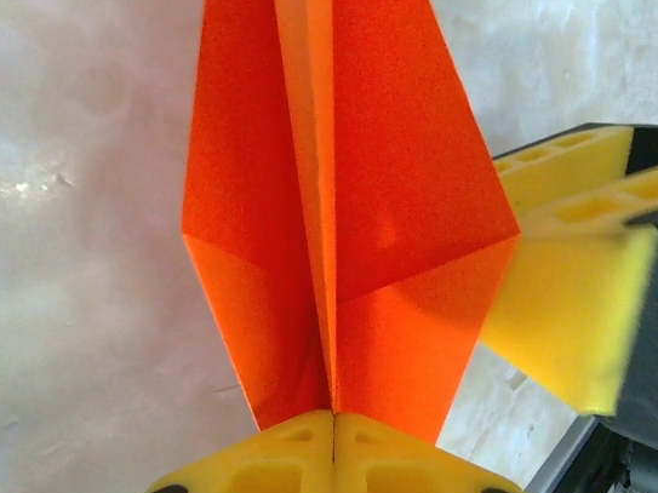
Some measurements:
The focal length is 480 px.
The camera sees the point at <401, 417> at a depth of 4 inches.
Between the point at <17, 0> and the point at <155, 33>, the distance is 1 inch.
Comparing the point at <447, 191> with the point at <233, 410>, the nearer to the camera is the point at <447, 191>.
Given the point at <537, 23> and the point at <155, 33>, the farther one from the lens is the point at <537, 23>.
